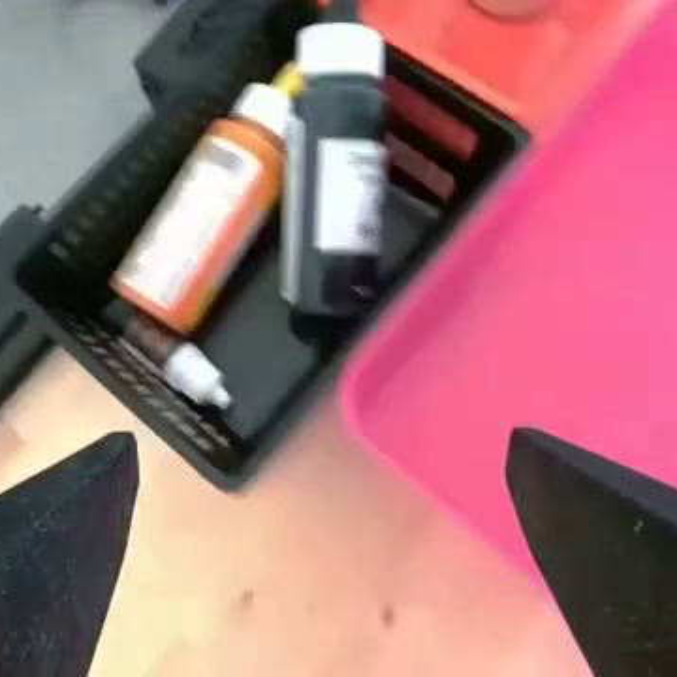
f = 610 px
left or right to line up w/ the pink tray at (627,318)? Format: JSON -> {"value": "right"}
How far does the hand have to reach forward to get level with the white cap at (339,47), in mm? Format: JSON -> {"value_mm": 125}
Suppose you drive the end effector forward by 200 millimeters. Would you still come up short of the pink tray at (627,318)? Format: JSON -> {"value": false}
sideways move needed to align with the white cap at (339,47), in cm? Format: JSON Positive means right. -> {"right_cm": 1.5}
